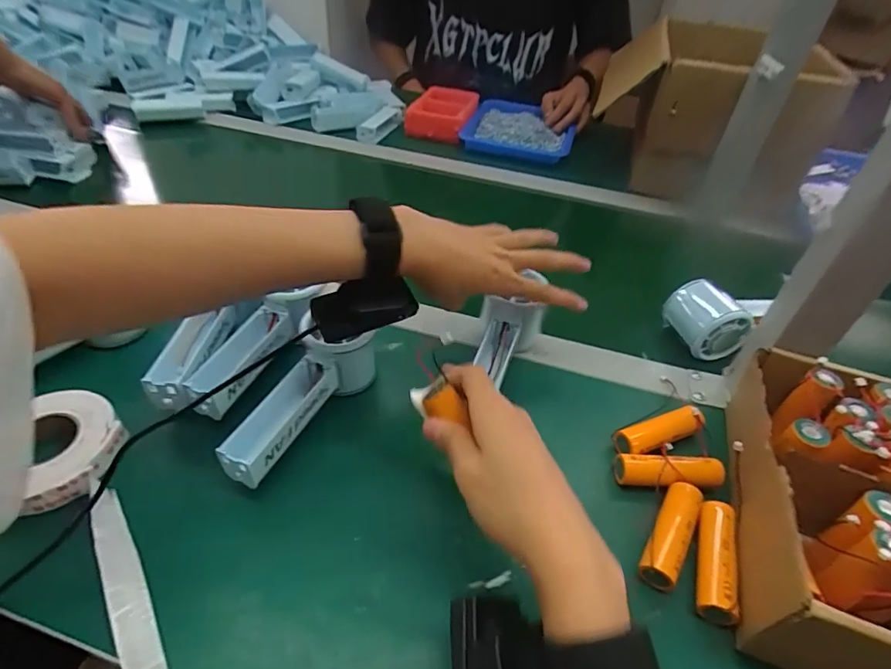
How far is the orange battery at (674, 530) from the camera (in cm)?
32.0
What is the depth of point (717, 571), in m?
0.298
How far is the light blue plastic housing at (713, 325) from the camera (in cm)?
46.1
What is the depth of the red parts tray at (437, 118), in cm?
85.2
